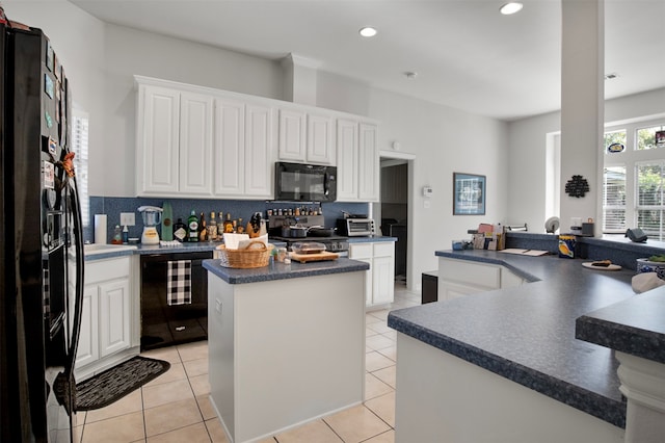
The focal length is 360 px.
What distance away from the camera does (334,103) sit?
4910 millimetres

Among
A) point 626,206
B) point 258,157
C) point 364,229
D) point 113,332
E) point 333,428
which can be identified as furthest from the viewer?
point 626,206

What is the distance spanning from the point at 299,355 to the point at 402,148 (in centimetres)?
423

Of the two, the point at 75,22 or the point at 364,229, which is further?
the point at 364,229

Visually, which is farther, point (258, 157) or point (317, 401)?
point (258, 157)

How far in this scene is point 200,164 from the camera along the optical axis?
143 inches

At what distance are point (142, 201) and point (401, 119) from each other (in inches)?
151

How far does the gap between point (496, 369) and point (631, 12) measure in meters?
4.13

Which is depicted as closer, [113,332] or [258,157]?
[113,332]

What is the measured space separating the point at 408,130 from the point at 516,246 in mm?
3113

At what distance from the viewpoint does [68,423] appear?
134 centimetres

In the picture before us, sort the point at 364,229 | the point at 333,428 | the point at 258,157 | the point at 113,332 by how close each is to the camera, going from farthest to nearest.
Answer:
the point at 364,229
the point at 258,157
the point at 113,332
the point at 333,428

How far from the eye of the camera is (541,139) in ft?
21.7

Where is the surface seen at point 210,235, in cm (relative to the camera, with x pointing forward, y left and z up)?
(384, 130, -15)

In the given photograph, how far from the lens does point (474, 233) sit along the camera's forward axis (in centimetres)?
317

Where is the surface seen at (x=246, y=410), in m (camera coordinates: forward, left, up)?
(1.90, 0.45, -1.00)

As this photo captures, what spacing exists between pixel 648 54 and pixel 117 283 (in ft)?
19.9

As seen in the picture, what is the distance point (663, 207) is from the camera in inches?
208

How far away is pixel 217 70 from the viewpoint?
4105 millimetres

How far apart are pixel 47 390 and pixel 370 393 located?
1.92 metres

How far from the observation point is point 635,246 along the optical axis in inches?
82.4

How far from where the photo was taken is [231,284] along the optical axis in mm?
1847

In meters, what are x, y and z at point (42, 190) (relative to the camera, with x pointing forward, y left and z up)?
(0.99, 0.80, 0.08)
